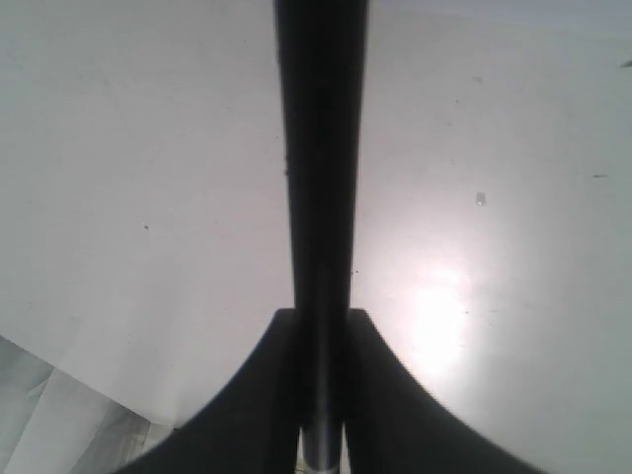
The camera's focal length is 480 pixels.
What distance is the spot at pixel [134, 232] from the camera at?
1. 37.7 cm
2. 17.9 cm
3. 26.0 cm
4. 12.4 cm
3. 26.0 cm
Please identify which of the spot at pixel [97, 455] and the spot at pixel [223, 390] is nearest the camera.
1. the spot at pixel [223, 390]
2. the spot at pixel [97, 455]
1. the spot at pixel [223, 390]
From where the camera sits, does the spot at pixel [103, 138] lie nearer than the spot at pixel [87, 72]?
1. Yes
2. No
2. No
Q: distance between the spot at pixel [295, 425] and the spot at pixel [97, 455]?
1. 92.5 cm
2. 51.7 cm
1. 92.5 cm
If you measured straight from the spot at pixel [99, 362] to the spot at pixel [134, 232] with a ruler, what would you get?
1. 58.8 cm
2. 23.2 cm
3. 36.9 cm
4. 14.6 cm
3. 36.9 cm
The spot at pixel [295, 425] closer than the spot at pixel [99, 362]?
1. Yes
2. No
1. Yes
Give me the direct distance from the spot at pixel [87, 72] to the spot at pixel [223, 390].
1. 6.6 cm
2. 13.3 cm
2. 13.3 cm
